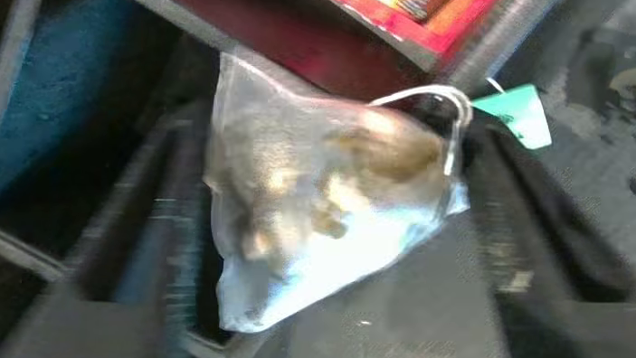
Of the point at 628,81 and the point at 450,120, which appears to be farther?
the point at 628,81

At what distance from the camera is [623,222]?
0.579 ft

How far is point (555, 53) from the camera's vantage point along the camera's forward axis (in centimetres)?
16.2

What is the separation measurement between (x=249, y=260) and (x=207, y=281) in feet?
0.209

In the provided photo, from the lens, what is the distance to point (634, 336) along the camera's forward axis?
76mm

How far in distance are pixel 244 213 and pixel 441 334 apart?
0.130 metres

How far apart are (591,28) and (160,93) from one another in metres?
0.127

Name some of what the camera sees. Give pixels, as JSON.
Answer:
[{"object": "tea bag", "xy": [318, 201]}]

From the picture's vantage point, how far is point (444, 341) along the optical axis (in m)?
0.212

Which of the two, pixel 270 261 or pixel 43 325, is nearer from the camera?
pixel 43 325

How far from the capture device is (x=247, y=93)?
0.108 m

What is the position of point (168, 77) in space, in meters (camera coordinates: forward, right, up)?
(0.186, -0.048, 0.033)

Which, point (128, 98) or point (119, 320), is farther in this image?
point (128, 98)

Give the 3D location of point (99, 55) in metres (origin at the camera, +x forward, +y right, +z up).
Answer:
(0.144, -0.055, 0.031)

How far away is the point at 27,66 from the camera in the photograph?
0.121m

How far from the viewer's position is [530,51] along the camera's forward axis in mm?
164

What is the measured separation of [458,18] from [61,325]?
0.111 meters

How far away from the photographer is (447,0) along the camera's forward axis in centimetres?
13.9
